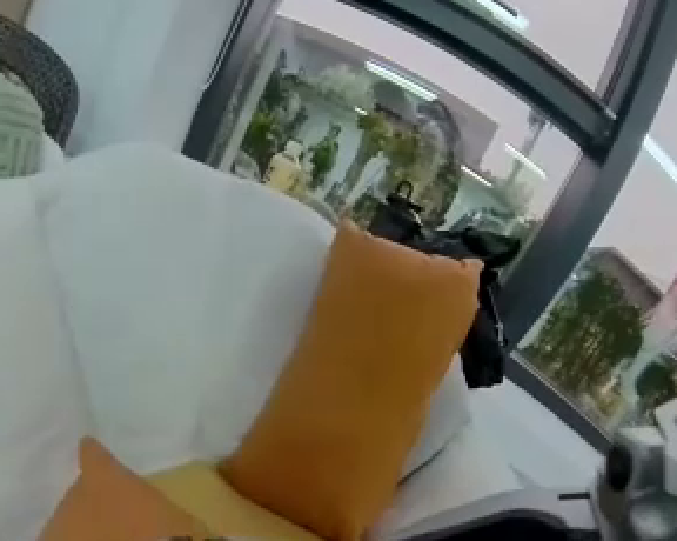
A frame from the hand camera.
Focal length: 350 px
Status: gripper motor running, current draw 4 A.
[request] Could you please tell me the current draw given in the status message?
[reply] The reported current draw is 4 A.
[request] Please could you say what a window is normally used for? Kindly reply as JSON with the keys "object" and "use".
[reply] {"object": "window", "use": "letting in light and giving a view outside"}
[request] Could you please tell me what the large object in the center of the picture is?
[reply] An orange pillow
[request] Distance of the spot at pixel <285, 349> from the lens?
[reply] 43.3 cm
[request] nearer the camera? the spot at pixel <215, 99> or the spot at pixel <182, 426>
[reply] the spot at pixel <182, 426>
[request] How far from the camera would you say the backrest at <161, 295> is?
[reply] 33.9 cm
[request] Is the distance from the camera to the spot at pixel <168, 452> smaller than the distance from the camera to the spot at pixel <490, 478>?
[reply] yes
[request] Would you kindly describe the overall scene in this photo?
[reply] The photo shows a tilted view of white, cushioned seating with orange and yellow items on it. Behind it are large windows with dark frames, and a black item sits near the glass. Greenery and bright strips of light can be seen in the windows.
